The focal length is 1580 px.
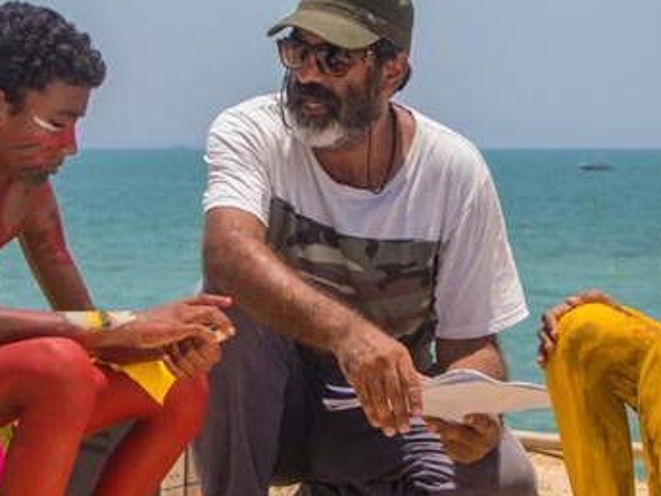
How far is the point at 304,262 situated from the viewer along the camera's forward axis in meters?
4.57

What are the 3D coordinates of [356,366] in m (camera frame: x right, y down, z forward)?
(0.06, 0.28, 3.79)

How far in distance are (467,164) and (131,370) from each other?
130 centimetres

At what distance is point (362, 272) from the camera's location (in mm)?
4577

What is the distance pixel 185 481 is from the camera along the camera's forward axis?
17.4ft

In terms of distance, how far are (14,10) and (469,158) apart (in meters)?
1.41

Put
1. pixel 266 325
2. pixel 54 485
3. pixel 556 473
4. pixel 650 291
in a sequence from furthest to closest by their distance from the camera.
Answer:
1. pixel 650 291
2. pixel 556 473
3. pixel 266 325
4. pixel 54 485

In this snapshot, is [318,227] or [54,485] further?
[318,227]

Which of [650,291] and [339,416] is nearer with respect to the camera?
[339,416]

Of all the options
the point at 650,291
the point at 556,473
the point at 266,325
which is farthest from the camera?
the point at 650,291

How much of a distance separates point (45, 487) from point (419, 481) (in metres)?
1.34

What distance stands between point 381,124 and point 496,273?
0.55 m

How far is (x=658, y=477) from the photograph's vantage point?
10.9 ft

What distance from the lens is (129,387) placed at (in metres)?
3.82

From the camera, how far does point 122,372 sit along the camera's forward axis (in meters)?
3.81

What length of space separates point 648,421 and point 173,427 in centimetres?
121

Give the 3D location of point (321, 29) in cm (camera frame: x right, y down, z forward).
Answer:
(-2, -59, 433)

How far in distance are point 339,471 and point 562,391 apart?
1199mm

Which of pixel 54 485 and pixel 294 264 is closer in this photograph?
pixel 54 485

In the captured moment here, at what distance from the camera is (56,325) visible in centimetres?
369

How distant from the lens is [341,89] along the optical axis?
4461 millimetres

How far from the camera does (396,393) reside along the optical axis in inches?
148

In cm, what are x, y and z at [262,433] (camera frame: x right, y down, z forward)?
(-19, 53, 450)
